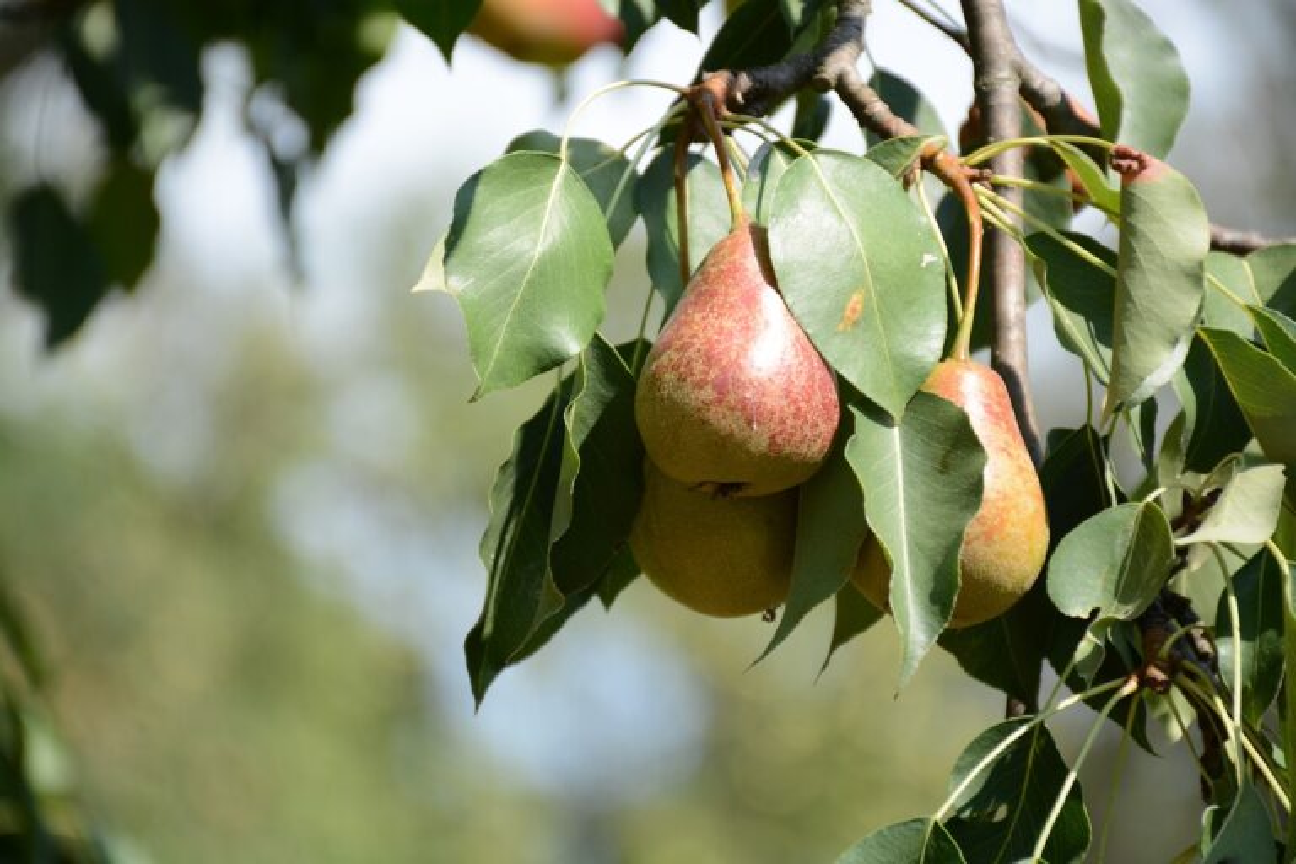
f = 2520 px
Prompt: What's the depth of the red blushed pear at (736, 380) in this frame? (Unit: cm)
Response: 75 centimetres

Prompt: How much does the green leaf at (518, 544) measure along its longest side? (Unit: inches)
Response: 4 inches

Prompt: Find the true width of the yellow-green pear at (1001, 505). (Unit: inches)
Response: 2 inches

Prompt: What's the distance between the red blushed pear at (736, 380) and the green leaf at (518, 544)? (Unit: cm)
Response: 10 centimetres

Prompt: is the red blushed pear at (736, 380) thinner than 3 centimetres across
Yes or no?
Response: no

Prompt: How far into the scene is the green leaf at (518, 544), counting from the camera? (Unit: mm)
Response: 814 millimetres

